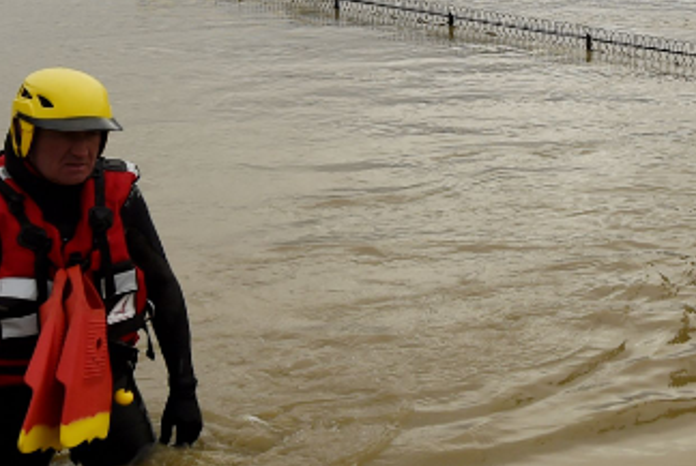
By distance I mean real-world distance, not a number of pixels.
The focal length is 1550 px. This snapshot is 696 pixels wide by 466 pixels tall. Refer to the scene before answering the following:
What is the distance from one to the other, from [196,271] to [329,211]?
1.34m

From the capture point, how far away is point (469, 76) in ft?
46.7

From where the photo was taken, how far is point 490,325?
24.1 feet

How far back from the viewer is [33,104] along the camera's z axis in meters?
4.59

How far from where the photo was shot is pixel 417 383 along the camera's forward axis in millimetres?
6663

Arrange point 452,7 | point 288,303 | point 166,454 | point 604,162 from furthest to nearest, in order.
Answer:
point 452,7
point 604,162
point 288,303
point 166,454

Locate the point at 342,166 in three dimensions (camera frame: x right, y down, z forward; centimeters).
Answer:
(-4, -46, 1077)

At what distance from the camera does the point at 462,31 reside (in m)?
17.3

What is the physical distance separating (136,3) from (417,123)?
967 centimetres

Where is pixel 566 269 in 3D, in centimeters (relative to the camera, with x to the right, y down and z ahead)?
(114, 19, 813)

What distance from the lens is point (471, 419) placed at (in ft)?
20.4

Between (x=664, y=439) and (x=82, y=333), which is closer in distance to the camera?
(x=82, y=333)

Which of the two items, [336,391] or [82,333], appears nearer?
[82,333]

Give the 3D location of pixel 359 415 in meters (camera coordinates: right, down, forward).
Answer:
(0.05, 0.74, 6.35)

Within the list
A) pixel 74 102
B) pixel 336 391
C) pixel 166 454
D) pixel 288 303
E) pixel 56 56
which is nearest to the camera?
pixel 74 102

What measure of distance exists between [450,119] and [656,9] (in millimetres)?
7822

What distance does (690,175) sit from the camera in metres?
10.2

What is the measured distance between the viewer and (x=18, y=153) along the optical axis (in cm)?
471

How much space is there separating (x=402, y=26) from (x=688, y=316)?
435 inches

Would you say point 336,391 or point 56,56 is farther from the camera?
point 56,56

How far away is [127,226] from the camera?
4919 mm

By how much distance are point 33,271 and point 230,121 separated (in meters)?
7.91

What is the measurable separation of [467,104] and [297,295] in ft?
17.2
